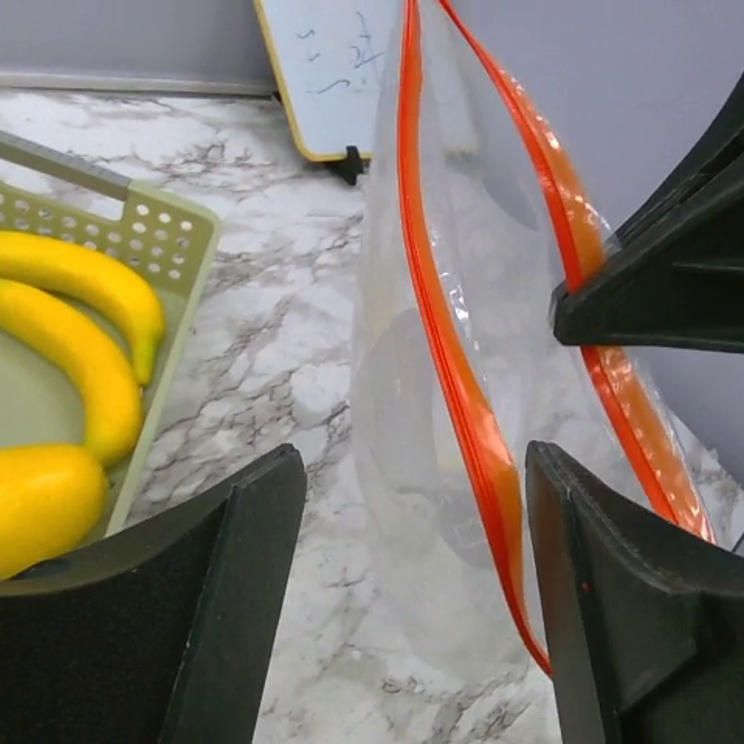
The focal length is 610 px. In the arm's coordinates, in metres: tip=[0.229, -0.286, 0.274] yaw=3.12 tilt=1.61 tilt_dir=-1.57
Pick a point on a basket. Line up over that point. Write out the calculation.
Basket: pixel (5, 399)
Going straight down, the gripper lands at: (208, 713)
Error right in the image ≈ -0.160 m
Error up in the image ≈ 0.151 m
Image right, in the arm's axes = (cos(yaw), sin(yaw)) = (cos(3.12), sin(3.12)) = (-1.000, 0.022)
Image up, in the arm's axes = (-sin(yaw), cos(yaw)) = (-0.022, -1.000)
Move = error right × image right + error up × image up = -0.160 × (-1.000, 0.022) + 0.151 × (-0.022, -1.000) = (0.157, -0.155) m
New position = tip + move = (0.229, -0.286) + (0.157, -0.155) = (0.386, -0.441) m
Length of the move = √(0.157² + (-0.155)²) = 0.221 m
Lined up before the move (within 0.02 m)? 0.221 ≥ 0.02, so no
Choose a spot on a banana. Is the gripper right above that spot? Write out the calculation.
Banana: pixel (53, 264)
Going straight down, the gripper lands at: (208, 713)
Error right in the image ≈ -0.168 m
Error up in the image ≈ 0.236 m
Image right, in the arm's axes = (cos(yaw), sin(yaw)) = (cos(3.12), sin(3.12)) = (-1.000, 0.022)
Image up, in the arm's axes = (-sin(yaw), cos(yaw)) = (-0.022, -1.000)
Move = error right × image right + error up × image up = -0.168 × (-1.000, 0.022) + 0.236 × (-0.022, -1.000) = (0.163, -0.240) m
New position = tip + move = (0.229, -0.286) + (0.163, -0.240) = (0.392, -0.526) m
Length of the move = √(0.163² + (-0.240)²) = 0.290 m
Lined up (within 0.02 m)? 0.290 ≥ 0.02, so no
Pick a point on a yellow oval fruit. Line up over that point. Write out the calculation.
Yellow oval fruit: pixel (19, 504)
Going straight down, the gripper lands at: (208, 713)
Error right in the image ≈ -0.115 m
Error up in the image ≈ 0.063 m
Image right, in the arm's axes = (cos(yaw), sin(yaw)) = (cos(3.12), sin(3.12)) = (-1.000, 0.022)
Image up, in the arm's axes = (-sin(yaw), cos(yaw)) = (-0.022, -1.000)
Move = error right × image right + error up × image up = -0.115 × (-1.000, 0.022) + 0.063 × (-0.022, -1.000) = (0.114, -0.066) m
New position = tip + move = (0.229, -0.286) + (0.114, -0.066) = (0.343, -0.352) m
Length of the move = √(0.114² + (-0.066)²) = 0.132 m
Lined up before the move (within 0.02 m)? 0.132 ≥ 0.02, so no
